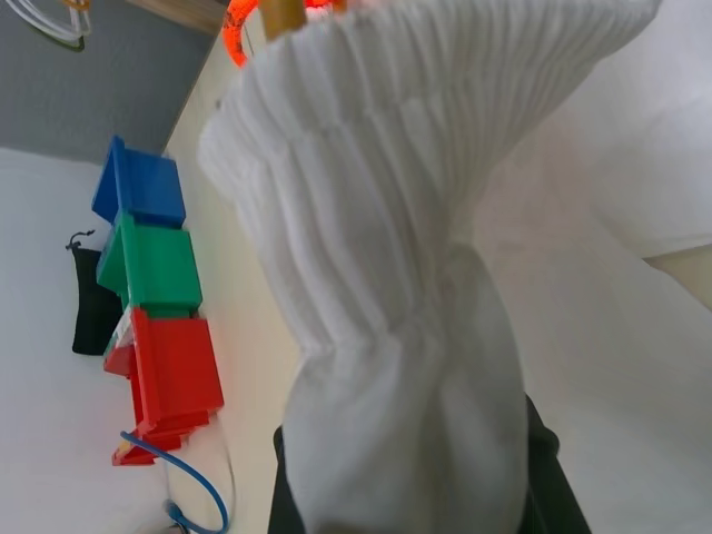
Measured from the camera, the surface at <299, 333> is 0.06 meters away.
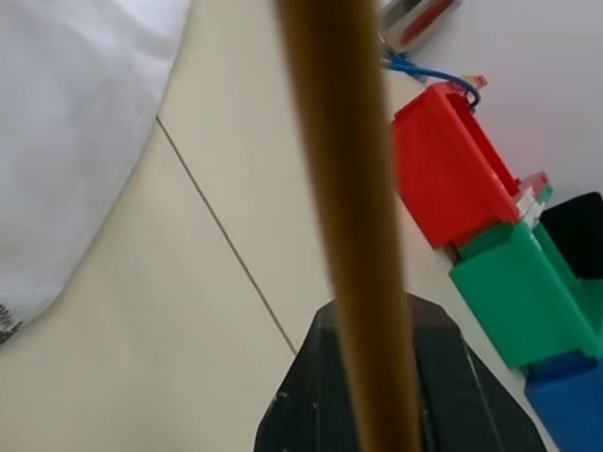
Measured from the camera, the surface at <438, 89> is 0.42 meters away.
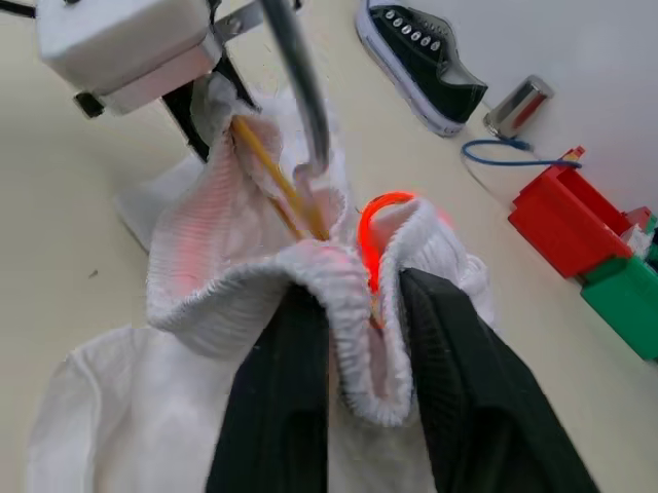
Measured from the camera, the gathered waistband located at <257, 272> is 0.08 meters away.
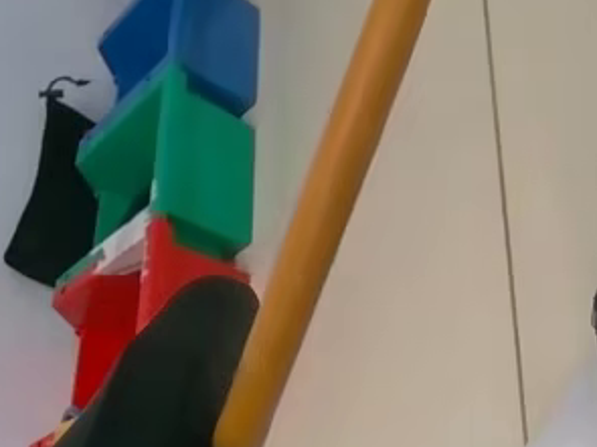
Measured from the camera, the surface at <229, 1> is 0.66 meters away.
